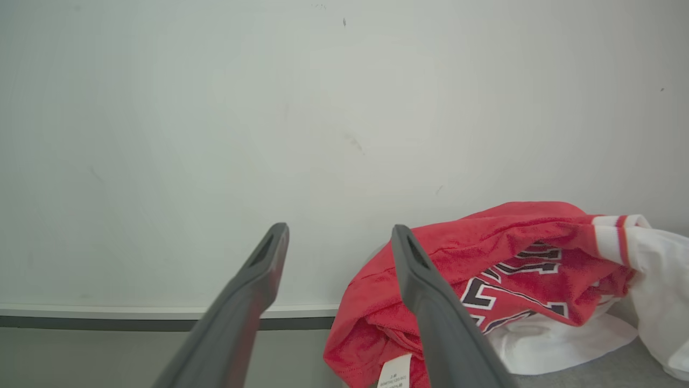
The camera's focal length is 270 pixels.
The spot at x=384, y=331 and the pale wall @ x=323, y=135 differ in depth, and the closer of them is the spot at x=384, y=331.
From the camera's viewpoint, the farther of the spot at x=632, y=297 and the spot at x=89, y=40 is the spot at x=89, y=40.
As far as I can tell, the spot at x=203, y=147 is 16.3 inches from the camera.
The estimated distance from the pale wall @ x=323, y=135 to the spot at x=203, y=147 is 7.5 inches.
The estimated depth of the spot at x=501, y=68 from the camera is 15.3 inches.
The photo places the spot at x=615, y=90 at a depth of 16.1 inches.
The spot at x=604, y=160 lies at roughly 18.4 inches from the camera.
